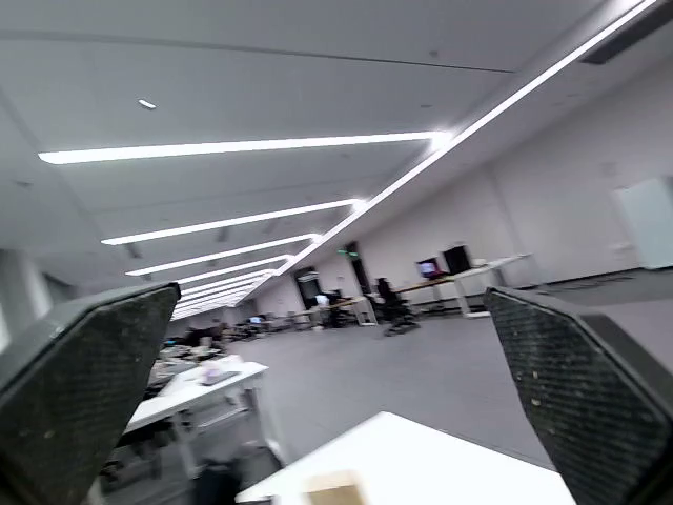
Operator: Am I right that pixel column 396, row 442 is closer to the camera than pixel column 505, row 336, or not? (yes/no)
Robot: No.
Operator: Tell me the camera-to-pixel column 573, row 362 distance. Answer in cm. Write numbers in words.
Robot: Six centimetres.
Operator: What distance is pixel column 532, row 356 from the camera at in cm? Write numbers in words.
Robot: Eight centimetres.
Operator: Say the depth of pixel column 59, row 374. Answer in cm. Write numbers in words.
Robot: Six centimetres.
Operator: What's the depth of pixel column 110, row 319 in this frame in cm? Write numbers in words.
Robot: Seven centimetres.
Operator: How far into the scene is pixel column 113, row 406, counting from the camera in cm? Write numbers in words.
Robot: Seven centimetres.
